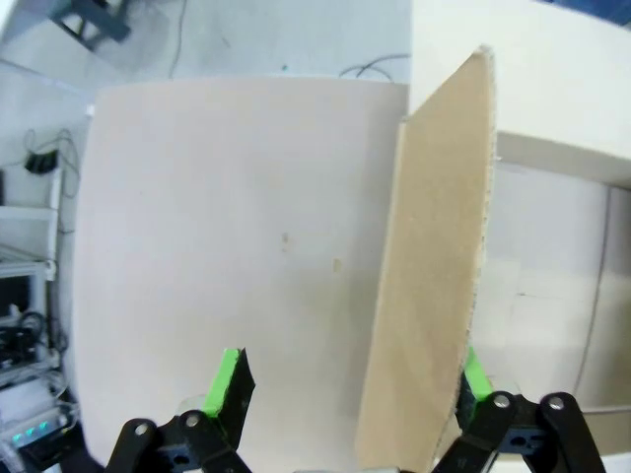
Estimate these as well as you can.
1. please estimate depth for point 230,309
Roughly 14.6 inches.
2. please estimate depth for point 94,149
Roughly 16.4 inches.
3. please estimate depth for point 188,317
Roughly 15.1 inches.
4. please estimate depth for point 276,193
Roughly 14.0 inches.
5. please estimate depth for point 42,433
Roughly 50.9 inches.
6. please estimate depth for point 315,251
Roughly 13.7 inches.
